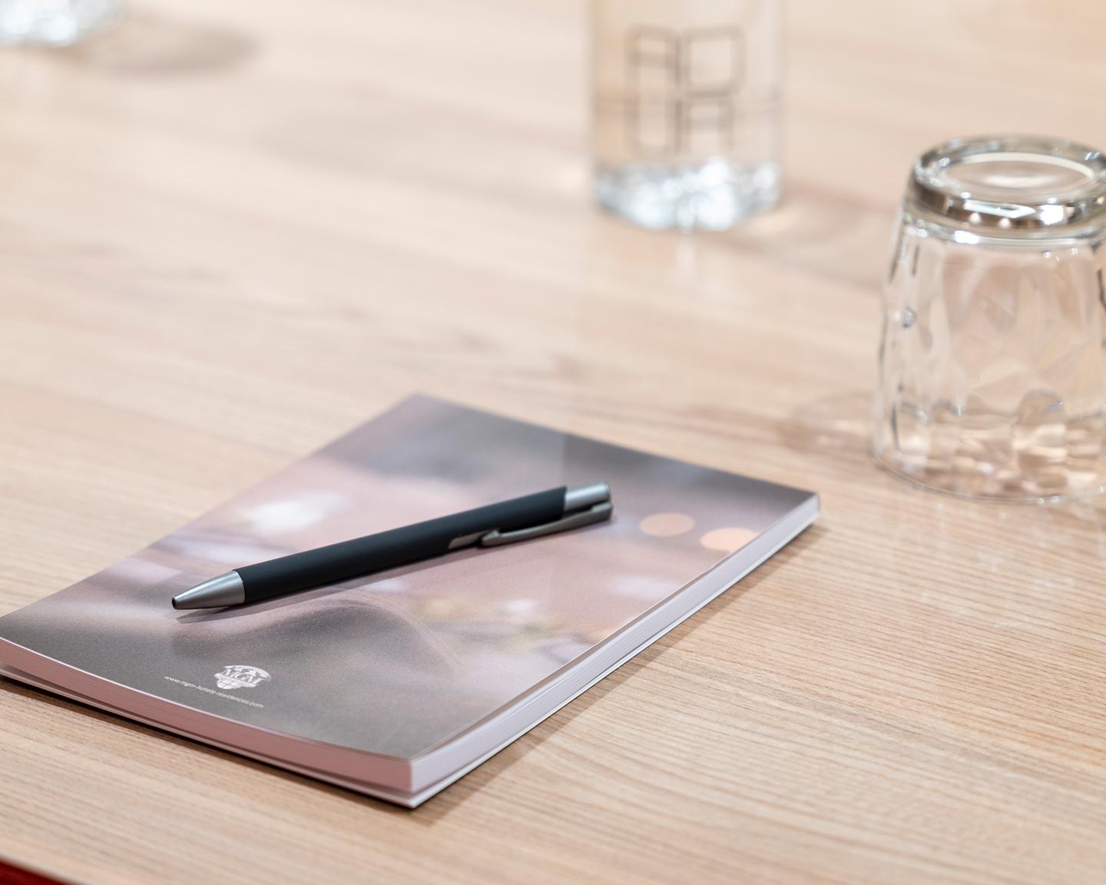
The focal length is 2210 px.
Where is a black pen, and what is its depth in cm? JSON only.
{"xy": [405, 545], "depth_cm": 59.5}
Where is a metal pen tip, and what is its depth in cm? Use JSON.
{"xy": [213, 593], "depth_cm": 57.3}
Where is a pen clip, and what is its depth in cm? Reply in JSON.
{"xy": [550, 527], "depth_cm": 61.2}
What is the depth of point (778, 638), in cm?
59.0
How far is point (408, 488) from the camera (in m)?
0.64
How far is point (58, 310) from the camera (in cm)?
78.8
